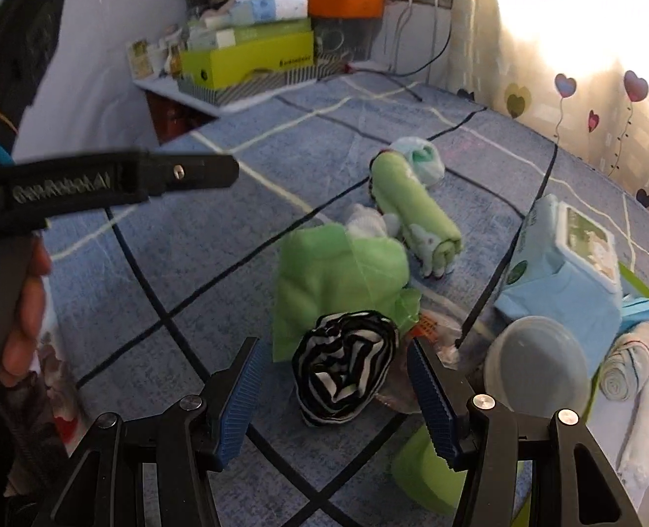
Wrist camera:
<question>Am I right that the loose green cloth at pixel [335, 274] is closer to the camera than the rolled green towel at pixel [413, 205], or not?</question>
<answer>Yes.</answer>
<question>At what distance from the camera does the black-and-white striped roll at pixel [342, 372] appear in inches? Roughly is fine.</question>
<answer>Maybe 6 inches.</answer>
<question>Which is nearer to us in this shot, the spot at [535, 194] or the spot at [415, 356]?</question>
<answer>That's the spot at [415, 356].</answer>
